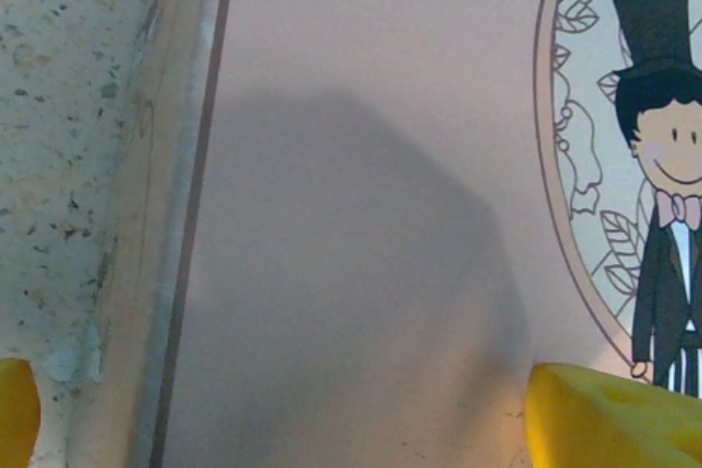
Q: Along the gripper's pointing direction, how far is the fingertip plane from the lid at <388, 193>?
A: That'd be 17 millimeters.
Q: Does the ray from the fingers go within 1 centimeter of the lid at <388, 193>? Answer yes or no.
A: No.
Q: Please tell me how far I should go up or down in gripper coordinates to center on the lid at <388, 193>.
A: Shift 27 millimeters up.
